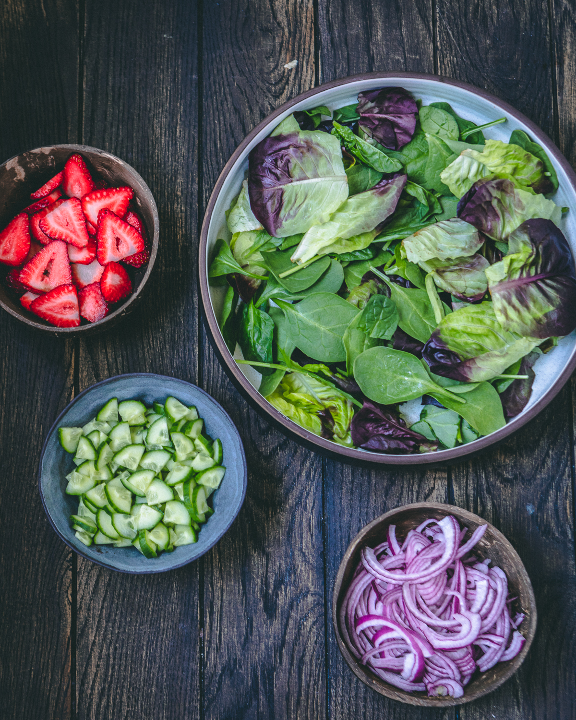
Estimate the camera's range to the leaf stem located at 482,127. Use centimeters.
46.1 centimeters or so.
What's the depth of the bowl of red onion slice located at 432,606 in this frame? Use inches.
Close to 18.8 inches.
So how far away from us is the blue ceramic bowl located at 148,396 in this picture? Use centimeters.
49.3 centimeters from the camera.
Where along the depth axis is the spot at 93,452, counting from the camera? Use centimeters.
Close to 47.8 centimeters.
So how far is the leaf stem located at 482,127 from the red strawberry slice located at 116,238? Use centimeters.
25.0 centimeters or so.
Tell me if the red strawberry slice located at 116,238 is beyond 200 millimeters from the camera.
Yes.
